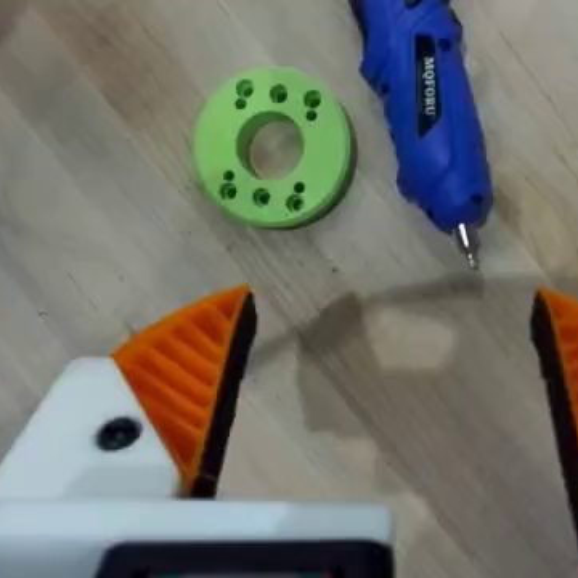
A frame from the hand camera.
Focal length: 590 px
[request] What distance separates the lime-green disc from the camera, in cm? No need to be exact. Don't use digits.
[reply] thirty-two centimetres
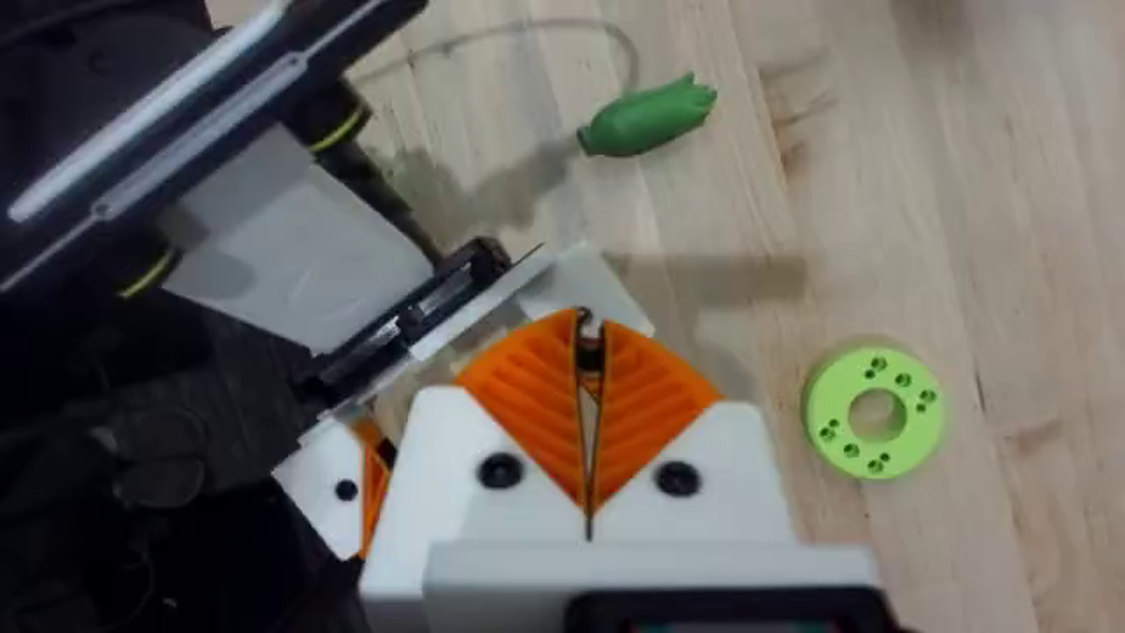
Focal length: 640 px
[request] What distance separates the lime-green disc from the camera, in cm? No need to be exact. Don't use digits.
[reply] forty-two centimetres
